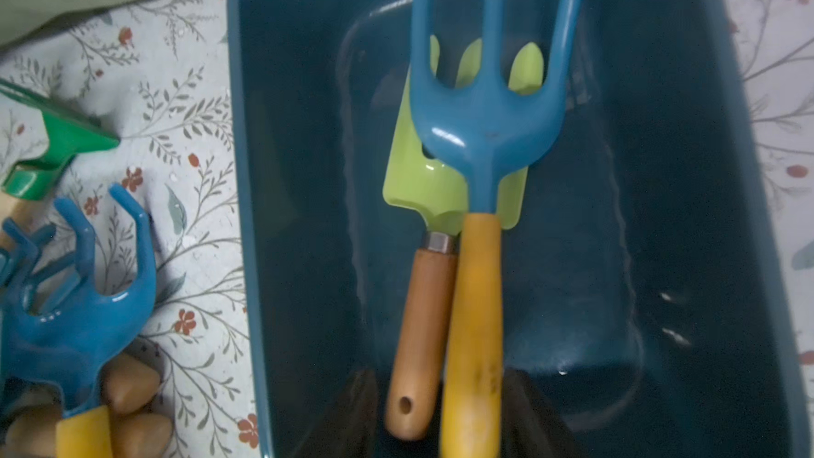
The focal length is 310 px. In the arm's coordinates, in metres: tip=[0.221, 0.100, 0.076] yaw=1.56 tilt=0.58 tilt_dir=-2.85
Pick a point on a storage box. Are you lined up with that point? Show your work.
Storage box: pixel (248, 238)
Going straight down, the gripper lands at: (441, 384)
Gap right in the image ≈ -0.071 m
Gap up in the image ≈ 0.042 m
Image right, in the arm's axes = (cos(yaw), sin(yaw)) = (cos(1.56), sin(1.56)) = (0.011, 1.000)
Image up, in the arm's axes = (-sin(yaw), cos(yaw)) = (-1.000, 0.011)
Move = gap right × image right + gap up × image up = -0.071 × (0.011, 1.000) + 0.042 × (-1.000, 0.011) = (-0.043, -0.071) m
Target = tip + move = (0.221, 0.100) + (-0.043, -0.071) = (0.178, 0.029) m
Length of the move = √((-0.043)² + (-0.071)²) = 0.083 m
Lined up (within 0.02 m)? 0.083 ≥ 0.02, so no
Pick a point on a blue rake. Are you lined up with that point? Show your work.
Blue rake: pixel (481, 134)
Going straight down, the gripper lands at: (441, 384)
Gap right in the image ≈ 0.011 m
Gap up in the image ≈ 0.083 m
Image right, in the arm's axes = (cos(yaw), sin(yaw)) = (cos(1.56), sin(1.56)) = (0.011, 1.000)
Image up, in the arm's axes = (-sin(yaw), cos(yaw)) = (-1.000, 0.011)
Move = gap right × image right + gap up × image up = 0.011 × (0.011, 1.000) + 0.083 × (-1.000, 0.011) = (-0.083, 0.012) m
Target = tip + move = (0.221, 0.100) + (-0.083, 0.012) = (0.138, 0.112) m
Length of the move = √((-0.083)² + 0.012²) = 0.084 m
Lined up (within 0.02 m)? 0.084 ≥ 0.02, so no
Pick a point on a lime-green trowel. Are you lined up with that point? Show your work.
Lime-green trowel: pixel (414, 182)
Going straight down, the gripper lands at: (441, 384)
Gap right in the image ≈ -0.025 m
Gap up in the image ≈ 0.071 m
Image right, in the arm's axes = (cos(yaw), sin(yaw)) = (cos(1.56), sin(1.56)) = (0.011, 1.000)
Image up, in the arm's axes = (-sin(yaw), cos(yaw)) = (-1.000, 0.011)
Move = gap right × image right + gap up × image up = -0.025 × (0.011, 1.000) + 0.071 × (-1.000, 0.011) = (-0.071, -0.024) m
Target = tip + move = (0.221, 0.100) + (-0.071, -0.024) = (0.150, 0.076) m
Length of the move = √((-0.071)² + (-0.024)²) = 0.075 m
Lined up (within 0.02 m)? 0.075 ≥ 0.02, so no
